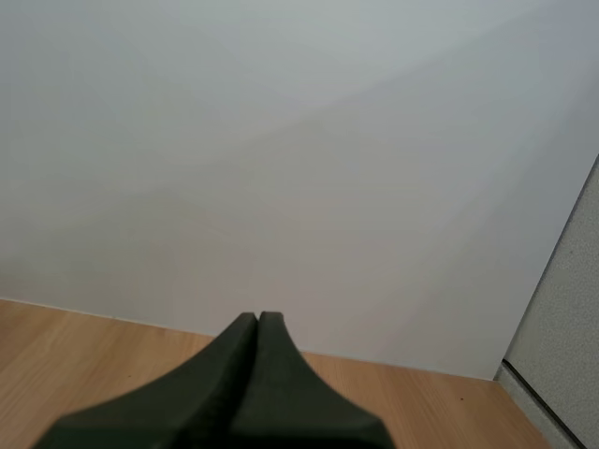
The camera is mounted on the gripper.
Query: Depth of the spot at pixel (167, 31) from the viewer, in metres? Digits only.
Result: 0.407
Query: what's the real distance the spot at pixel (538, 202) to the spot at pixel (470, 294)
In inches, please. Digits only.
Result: 6.4
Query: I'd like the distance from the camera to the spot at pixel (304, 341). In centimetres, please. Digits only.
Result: 55.0
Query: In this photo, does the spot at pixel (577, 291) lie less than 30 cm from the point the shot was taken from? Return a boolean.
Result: false
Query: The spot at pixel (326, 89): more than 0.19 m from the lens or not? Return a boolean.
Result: true
